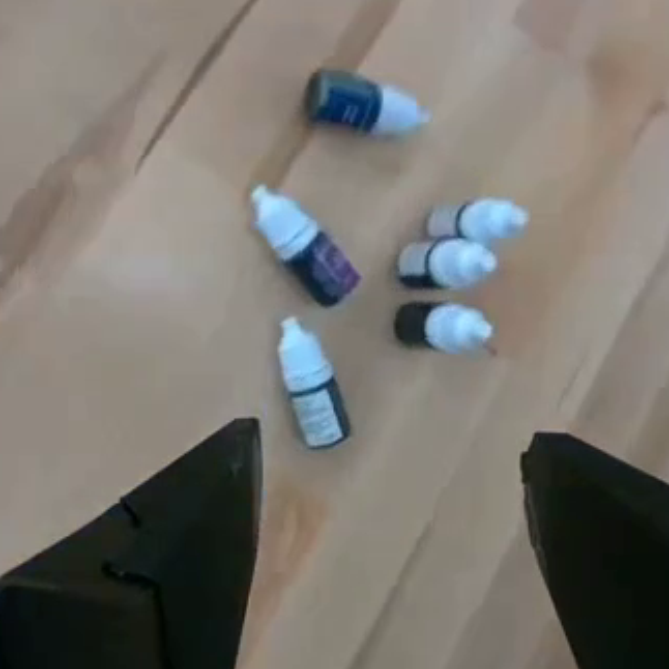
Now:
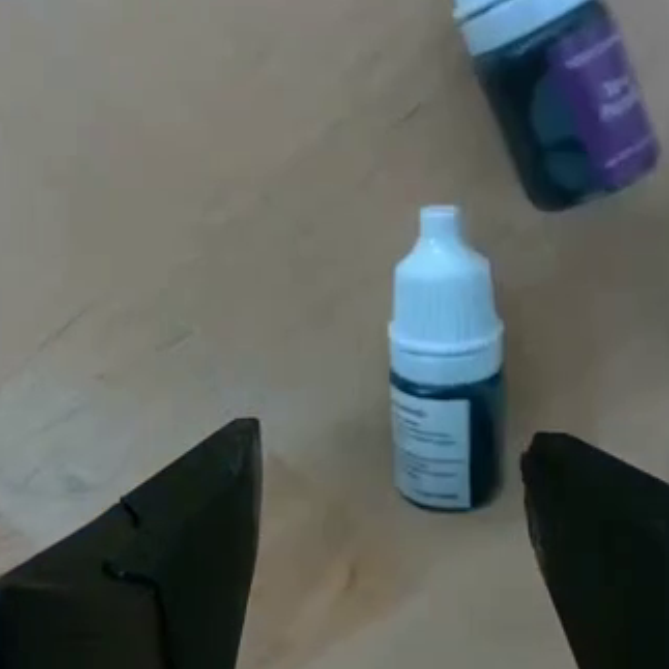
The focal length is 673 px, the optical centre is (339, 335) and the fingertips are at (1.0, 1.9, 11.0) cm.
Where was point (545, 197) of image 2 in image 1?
[326, 302]
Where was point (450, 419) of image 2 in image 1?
[322, 400]
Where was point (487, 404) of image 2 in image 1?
[334, 388]
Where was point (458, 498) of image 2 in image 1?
[336, 435]
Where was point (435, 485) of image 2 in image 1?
[324, 432]
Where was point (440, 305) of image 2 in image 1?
[302, 355]
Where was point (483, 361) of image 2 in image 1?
[327, 371]
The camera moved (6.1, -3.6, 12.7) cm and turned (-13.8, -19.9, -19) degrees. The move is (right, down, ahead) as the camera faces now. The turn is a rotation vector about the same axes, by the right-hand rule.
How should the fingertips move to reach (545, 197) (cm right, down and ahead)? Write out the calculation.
Same point in image 1: (326, 302)
Lens distortion: small
Without the rotation = (326, 302) rotated by (13.8, 19.9, 19) degrees = (611, 167)
Shift in x = 611 − 545 = 66 px
Pixels from centre = 611 − 339 = 272 px
Depth = (focal length × move right − pixels from centre × move ahead) / shift = (673 × 6.1 − 272 × 12.7) / 66 = (4105.3 − 3454.4) / 66 = 650.9 / 66 = 9.9 cm
Right of the camera = (x − centre x) × depth / focal length = (545 − 339) × 9.9 / 673 = 3.0 cm
Down from the camera = (y − centre y) × depth / focal length = (197 − 335) × 9.9 / 673 = -2.0 cm
From the fingertips = (right, down, depth) − fingertips = (3.0, -2.0, 9.9) − (1.0, 1.9, 11.0) = (2.0, -3.9, -1.1) cm
Between the fingers? no
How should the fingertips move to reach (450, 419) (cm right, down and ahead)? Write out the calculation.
Same point in image 1: (322, 400)
Lens distortion: small
Without the rotation = (322, 400) rotated by (13.8, 19.9, 19) degrees = (567, 269)
Shift in y = 269 − 419 = -150 px
Pixels from centre = 269 − 335 = -66 px
Depth = (focal length × move down − pixels from centre × move ahead) / shift = (673 × (-3.6) − (-66) × 12.7) / (-150) = (-2422.8 − (-838.2)) / (-150) = -1584.6 / (-150) = 10.6 cm
Right of the camera = (x − centre x) × depth / focal length = (450 − 339) × 10.6 / 673 = 1.7 cm
Down from the camera = (y − centre y) × depth / focal length = (419 − 335) × 10.6 / 673 = 1.3 cm
From the fingertips = (right, down, depth) − fingertips = (1.7, 1.3, 10.6) − (1.0, 1.9, 11.0) = (0.7, -0.6, -0.4) cm
Between the fingers? yes
